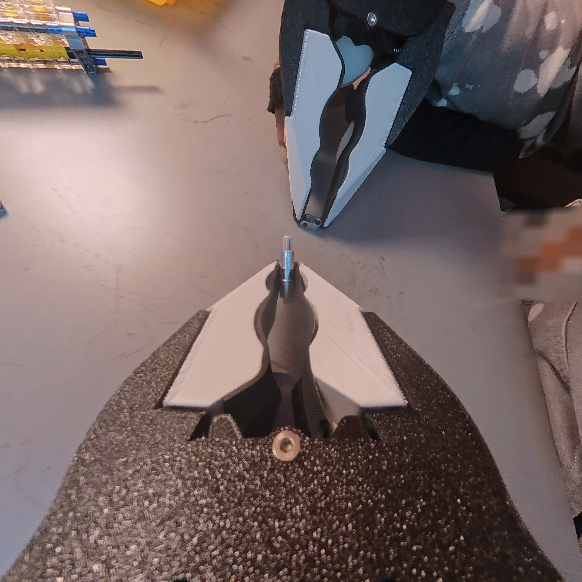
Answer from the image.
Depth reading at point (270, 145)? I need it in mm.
Approx. 211 mm
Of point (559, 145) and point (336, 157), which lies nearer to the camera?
Point (336, 157)
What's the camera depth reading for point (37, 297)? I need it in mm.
Approx. 133 mm
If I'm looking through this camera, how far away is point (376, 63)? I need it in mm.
Approx. 157 mm
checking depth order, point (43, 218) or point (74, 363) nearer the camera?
Point (74, 363)
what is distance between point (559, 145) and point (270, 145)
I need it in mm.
Approx. 340 mm
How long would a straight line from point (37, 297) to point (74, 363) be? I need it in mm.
Approx. 43 mm
